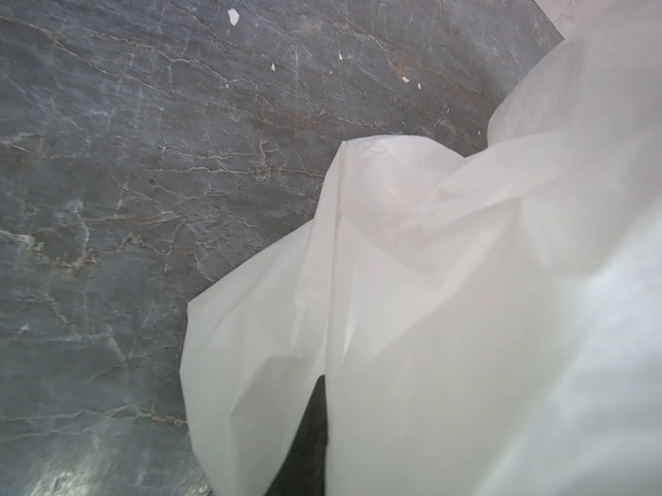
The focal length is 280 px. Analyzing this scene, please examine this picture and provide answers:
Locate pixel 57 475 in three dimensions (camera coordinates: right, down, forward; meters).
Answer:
(-0.099, 0.078, 0.109)

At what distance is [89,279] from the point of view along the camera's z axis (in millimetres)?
120

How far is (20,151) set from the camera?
0.117 metres

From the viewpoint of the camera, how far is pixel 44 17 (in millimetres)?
126

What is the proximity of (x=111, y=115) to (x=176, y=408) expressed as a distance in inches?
5.02

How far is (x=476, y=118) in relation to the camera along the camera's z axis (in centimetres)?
24.7

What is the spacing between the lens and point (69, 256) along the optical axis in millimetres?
118

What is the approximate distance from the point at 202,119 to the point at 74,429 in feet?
0.448

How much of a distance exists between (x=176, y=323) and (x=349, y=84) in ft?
0.571

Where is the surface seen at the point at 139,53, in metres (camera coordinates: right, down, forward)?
(-0.096, -0.091, 0.140)

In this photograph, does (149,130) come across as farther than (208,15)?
No

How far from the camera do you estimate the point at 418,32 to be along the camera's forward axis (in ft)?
0.758

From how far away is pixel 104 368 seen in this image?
118mm

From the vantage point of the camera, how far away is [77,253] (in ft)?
0.393

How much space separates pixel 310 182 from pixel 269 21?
101 mm

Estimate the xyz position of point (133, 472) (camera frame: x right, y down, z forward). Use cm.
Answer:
(-7.8, 8.3, 11.7)

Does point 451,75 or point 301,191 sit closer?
point 301,191

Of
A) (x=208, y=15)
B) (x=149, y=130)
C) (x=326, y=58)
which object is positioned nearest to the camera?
(x=149, y=130)

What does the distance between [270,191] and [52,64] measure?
4.17 inches

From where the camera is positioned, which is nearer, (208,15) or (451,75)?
(208,15)

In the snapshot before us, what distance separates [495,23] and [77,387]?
0.433m

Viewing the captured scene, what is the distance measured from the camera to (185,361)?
0.128 meters

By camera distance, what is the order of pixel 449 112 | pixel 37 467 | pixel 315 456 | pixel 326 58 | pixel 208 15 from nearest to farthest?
1. pixel 315 456
2. pixel 37 467
3. pixel 208 15
4. pixel 326 58
5. pixel 449 112
